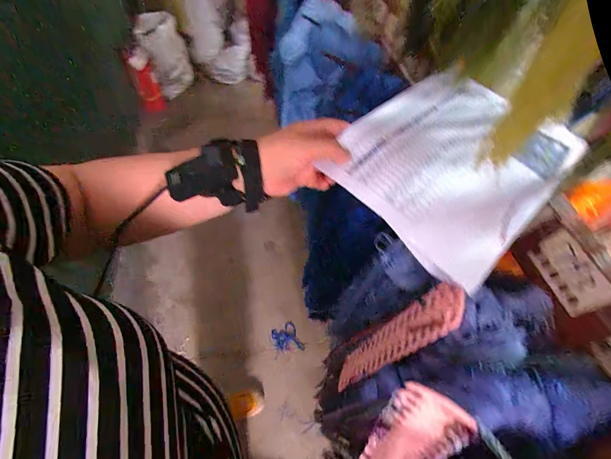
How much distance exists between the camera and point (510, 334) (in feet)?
0.938

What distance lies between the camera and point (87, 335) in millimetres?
188

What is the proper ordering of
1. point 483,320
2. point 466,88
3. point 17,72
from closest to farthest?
1. point 17,72
2. point 483,320
3. point 466,88

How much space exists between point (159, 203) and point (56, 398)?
18.8 centimetres

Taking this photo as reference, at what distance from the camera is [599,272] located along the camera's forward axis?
0.282 meters

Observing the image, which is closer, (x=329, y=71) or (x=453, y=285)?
(x=453, y=285)

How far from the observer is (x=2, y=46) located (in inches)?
8.11

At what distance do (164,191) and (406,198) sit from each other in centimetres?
24.6

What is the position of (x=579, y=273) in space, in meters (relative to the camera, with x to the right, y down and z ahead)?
(0.275, 0.044, 0.293)

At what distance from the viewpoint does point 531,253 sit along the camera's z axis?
1.082 ft

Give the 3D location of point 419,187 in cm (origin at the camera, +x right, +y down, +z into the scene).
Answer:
(12.0, -4.5, 30.9)

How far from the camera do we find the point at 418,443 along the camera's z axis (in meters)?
0.283

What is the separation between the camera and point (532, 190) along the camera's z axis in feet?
1.048

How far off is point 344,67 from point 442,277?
1.582ft

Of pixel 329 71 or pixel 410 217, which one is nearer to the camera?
pixel 410 217

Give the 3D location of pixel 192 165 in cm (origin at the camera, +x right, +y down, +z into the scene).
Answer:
(-11.2, -6.4, 29.0)

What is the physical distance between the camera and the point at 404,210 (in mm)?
299

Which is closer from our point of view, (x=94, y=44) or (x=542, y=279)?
(x=94, y=44)

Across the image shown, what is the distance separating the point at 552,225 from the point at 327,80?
1.534 ft

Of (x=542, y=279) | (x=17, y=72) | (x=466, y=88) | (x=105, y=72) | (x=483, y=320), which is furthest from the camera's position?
(x=466, y=88)

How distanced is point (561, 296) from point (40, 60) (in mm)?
508

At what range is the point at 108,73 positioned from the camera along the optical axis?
20.4 cm

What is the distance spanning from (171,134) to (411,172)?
262mm
